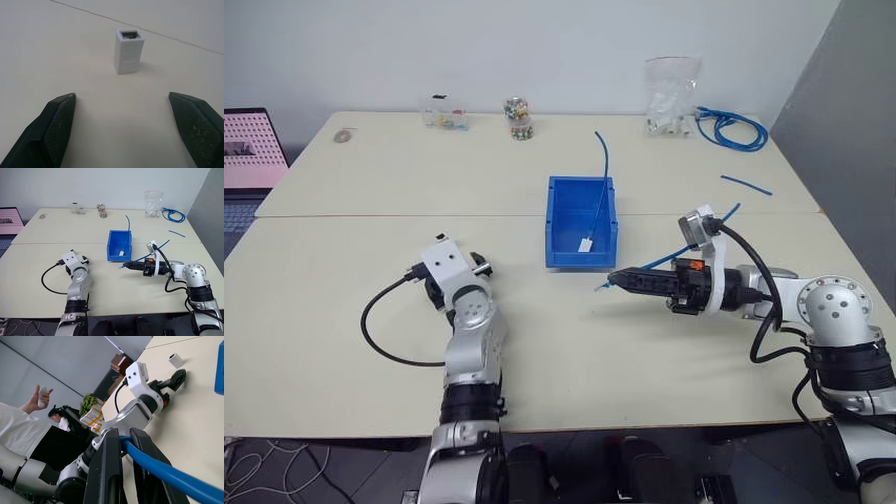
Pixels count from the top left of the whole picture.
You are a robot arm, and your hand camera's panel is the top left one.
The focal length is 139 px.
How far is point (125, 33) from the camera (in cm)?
10.1
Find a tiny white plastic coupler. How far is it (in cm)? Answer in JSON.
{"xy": [128, 51], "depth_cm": 10.1}
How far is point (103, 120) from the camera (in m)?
0.092
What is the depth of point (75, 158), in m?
0.078
